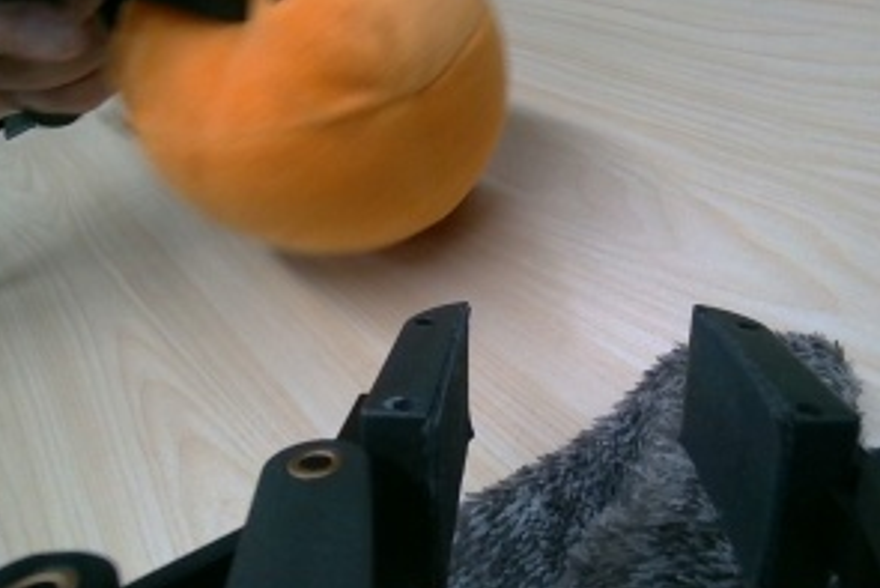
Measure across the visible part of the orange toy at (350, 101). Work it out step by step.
Real span ≈ 12.1 cm
Edge pixels: (123, 101), (502, 101)
Span in the image = 502 - 123 = 379 px
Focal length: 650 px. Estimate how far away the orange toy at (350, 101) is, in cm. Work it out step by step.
Depth = focal length × real span / span in the image = 650 × 12.1 / 379 = 20.8 cm
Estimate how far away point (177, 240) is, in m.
0.322
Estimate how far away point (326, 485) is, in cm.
6.4
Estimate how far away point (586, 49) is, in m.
0.337
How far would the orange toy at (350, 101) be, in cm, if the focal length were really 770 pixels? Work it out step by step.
Depth = focal length × real span / span in the image = 770 × 12.1 / 379 = 24.6 cm
